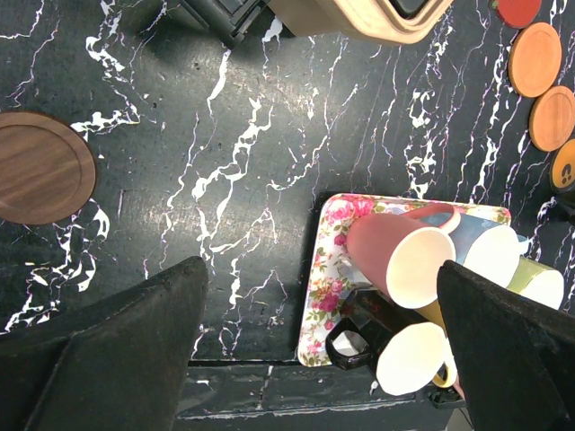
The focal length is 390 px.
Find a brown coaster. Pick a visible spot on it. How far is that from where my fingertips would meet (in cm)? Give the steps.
Where the fingertips would meet: at (321, 265), depth ≈ 14.9 cm
Brown coaster: at (25, 166), depth ≈ 29.9 cm
Ahead = object depth - fingertip depth = 29.9 - 14.9 = 15.0 cm
Right of the fingertips ≈ -23.3 cm
Down from the fingertips ≈ -5.9 cm
Straight-line distance = √(ahead² + right² + down²) = √(15.0² + (-23.3)² + (-5.9)²) = 28.3 cm
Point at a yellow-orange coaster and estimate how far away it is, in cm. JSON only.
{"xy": [568, 161], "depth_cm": 58.5}
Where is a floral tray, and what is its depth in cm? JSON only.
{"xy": [335, 276], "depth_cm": 45.7}
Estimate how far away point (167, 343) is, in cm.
11.2
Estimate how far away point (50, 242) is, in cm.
32.6
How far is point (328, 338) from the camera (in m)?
0.397
